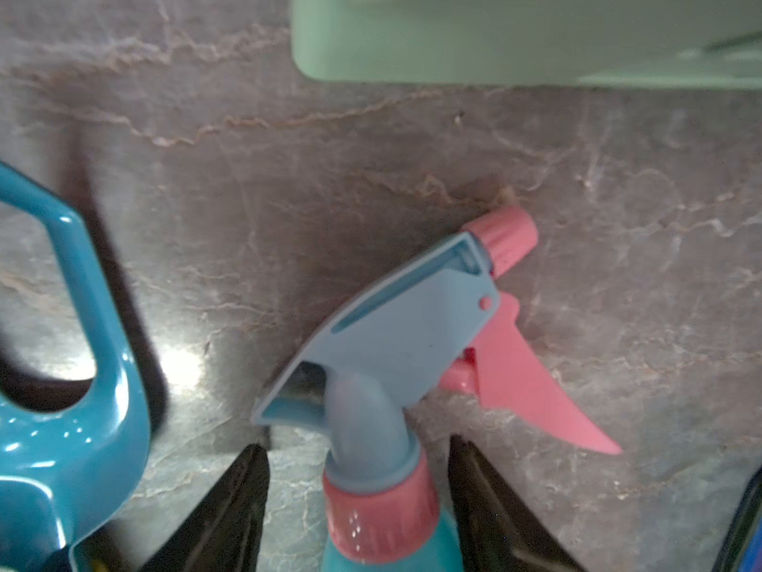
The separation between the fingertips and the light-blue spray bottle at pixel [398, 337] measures 4.1 centimeters.
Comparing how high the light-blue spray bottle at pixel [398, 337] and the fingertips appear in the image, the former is higher.
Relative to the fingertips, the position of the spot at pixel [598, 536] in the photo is lower.
